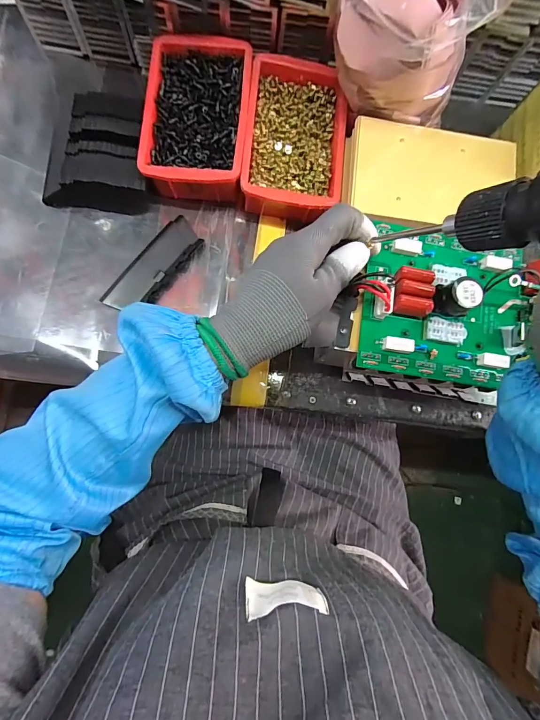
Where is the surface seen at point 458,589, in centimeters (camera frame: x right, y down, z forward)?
(56.8, 69.1, 108.4)

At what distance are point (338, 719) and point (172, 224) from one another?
400 millimetres

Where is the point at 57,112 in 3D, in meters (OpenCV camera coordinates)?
(-0.223, -0.259, 0.377)

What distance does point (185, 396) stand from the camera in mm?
231

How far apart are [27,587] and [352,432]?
0.387 meters

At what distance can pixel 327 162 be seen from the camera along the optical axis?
0.360 meters

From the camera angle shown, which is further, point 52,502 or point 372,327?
point 372,327

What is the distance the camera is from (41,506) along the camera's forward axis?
239 millimetres

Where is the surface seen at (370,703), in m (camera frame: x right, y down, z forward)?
(0.049, 0.168, 0.176)

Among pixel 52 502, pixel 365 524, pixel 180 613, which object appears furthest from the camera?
pixel 365 524

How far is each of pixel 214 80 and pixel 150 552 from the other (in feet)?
1.481

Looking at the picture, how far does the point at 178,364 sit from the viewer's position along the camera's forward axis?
0.229 metres

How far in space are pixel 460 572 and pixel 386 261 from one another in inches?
46.67

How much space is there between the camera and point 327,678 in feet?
0.624

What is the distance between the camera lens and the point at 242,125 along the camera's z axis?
34.0 centimetres

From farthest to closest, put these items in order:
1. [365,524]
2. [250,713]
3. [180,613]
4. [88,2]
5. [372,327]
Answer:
1. [365,524]
2. [88,2]
3. [372,327]
4. [180,613]
5. [250,713]

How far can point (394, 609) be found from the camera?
24.0cm

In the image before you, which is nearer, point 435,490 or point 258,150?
point 258,150

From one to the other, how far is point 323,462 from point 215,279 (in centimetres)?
30.1

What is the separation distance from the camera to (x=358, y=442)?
1.651 ft

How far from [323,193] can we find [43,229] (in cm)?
28.9

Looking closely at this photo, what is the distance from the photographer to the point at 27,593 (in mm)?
231

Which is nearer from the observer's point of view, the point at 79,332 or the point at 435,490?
the point at 79,332
